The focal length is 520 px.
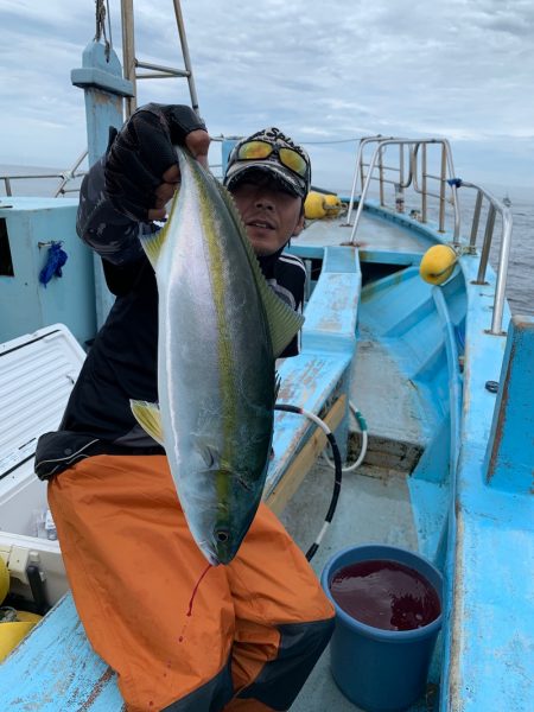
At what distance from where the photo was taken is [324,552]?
3.33 m

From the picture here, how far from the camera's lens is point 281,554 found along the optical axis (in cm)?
190

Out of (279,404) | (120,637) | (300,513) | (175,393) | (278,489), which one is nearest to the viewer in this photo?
(175,393)

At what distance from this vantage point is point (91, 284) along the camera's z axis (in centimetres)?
643

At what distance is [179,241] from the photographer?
4.55 feet

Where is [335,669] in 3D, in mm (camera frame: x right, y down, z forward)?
(317, 1460, 2438)

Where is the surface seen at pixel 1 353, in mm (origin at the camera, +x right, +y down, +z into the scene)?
(-1661, -19, 3281)

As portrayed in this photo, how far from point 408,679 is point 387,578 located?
42cm

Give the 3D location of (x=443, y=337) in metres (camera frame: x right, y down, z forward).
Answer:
(1.76, -0.18, 5.23)

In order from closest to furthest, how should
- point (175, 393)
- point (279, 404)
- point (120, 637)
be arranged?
point (175, 393) < point (120, 637) < point (279, 404)

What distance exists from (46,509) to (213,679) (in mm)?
1734

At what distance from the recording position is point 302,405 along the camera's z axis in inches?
122

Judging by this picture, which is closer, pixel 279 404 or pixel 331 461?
pixel 279 404

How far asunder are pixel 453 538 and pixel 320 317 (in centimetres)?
270

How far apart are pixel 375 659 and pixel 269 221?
73.2 inches

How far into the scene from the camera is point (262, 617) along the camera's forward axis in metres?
1.68

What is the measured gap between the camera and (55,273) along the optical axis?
18.7 ft

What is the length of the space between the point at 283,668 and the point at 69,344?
2818 mm

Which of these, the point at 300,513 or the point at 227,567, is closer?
the point at 227,567

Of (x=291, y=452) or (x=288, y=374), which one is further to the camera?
(x=288, y=374)

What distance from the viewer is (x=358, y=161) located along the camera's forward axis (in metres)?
8.51

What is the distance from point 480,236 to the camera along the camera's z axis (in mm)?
23172

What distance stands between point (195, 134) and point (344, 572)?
2.07m
